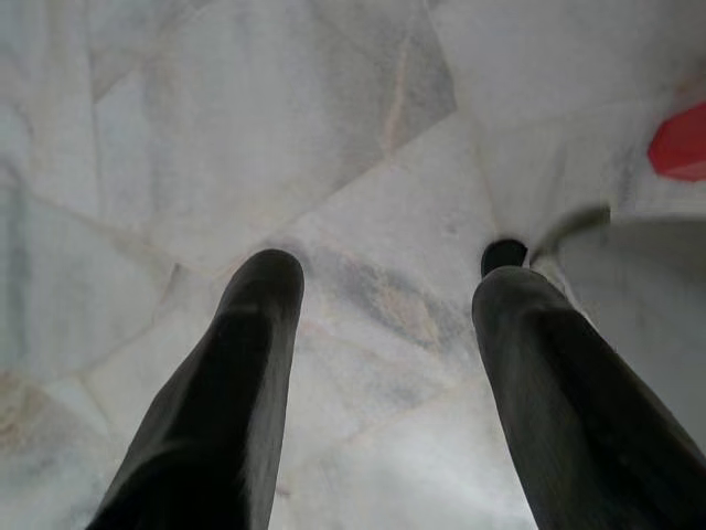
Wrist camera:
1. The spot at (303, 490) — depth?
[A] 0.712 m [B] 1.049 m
A
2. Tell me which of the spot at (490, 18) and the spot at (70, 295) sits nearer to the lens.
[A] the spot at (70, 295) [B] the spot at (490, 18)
B
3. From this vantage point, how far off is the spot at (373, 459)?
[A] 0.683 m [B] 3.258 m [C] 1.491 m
A
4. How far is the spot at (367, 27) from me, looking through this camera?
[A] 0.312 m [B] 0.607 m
B
